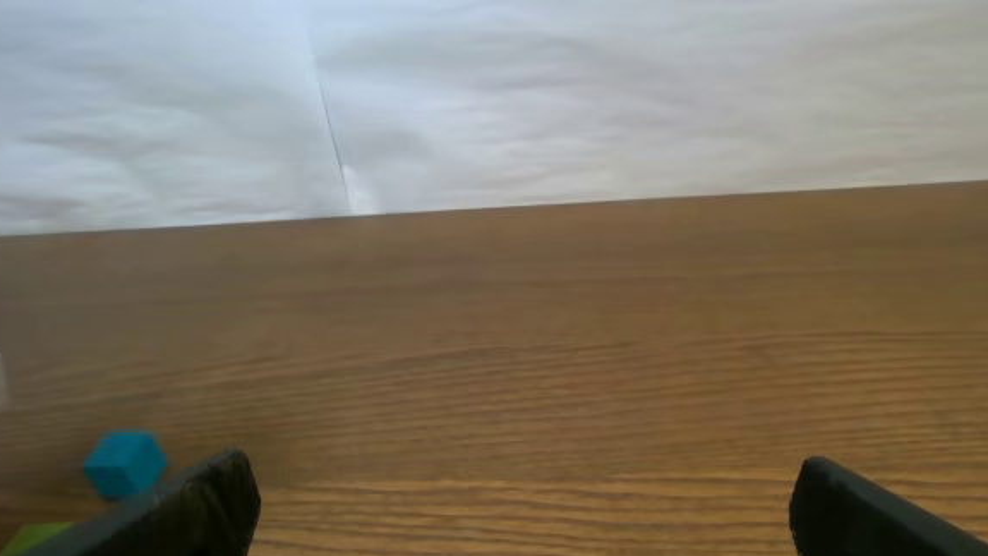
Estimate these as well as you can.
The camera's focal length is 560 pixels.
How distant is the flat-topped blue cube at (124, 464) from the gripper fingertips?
~12.2 in.
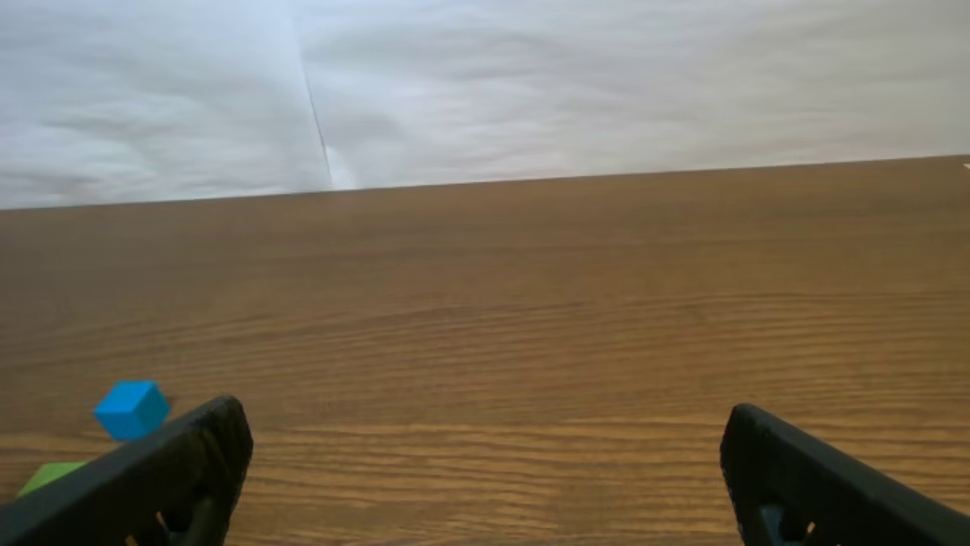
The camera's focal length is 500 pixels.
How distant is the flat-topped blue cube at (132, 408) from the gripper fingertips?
~12.2 in.
